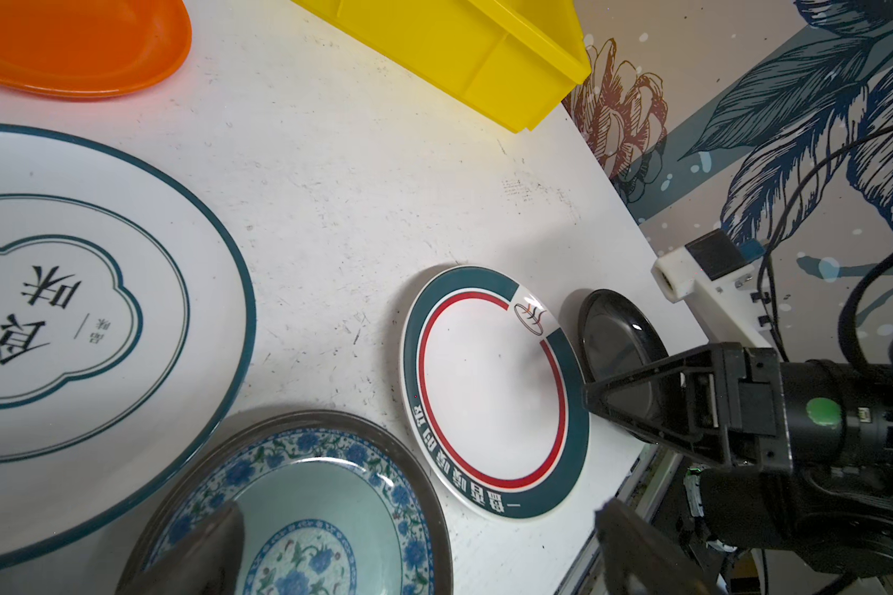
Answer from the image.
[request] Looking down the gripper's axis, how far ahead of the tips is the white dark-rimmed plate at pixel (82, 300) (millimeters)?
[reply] It's 93 mm.
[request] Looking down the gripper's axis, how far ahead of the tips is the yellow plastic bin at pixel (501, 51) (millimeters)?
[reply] It's 374 mm.
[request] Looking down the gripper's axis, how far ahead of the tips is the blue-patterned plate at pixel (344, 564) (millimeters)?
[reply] It's 49 mm.
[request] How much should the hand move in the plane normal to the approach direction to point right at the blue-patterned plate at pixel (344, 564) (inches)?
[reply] Go 1.5 in to the left and 4.2 in down.
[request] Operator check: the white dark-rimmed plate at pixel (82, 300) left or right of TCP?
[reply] The white dark-rimmed plate at pixel (82, 300)? left.
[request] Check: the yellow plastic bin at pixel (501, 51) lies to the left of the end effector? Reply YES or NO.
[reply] NO
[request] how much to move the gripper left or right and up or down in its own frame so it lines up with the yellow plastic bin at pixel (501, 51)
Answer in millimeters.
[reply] To center the yellow plastic bin at pixel (501, 51) on the tool axis, the gripper moves 84 mm to the right and 144 mm up.
